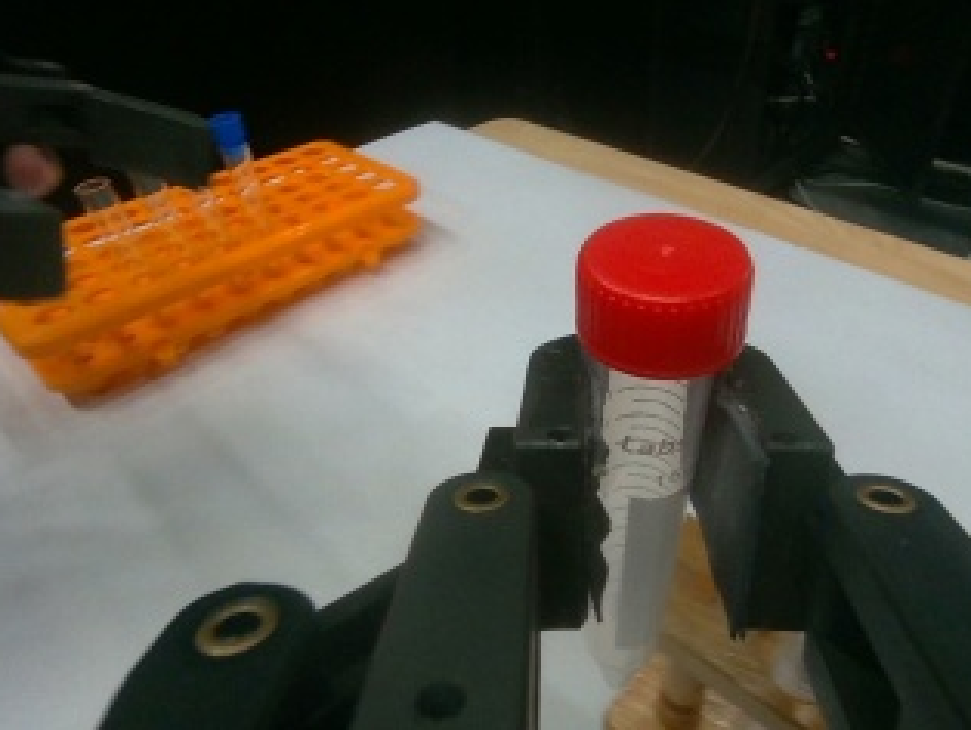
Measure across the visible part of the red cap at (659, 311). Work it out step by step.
Physical size ≈ 1.9 cm
Edge pixels: (651, 374), (673, 215)
Size in pixels = √((673 − 651)² + (374 − 215)²) = 161 px
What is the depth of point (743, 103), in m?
1.56
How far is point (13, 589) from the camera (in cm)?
26.6
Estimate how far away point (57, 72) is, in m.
0.22
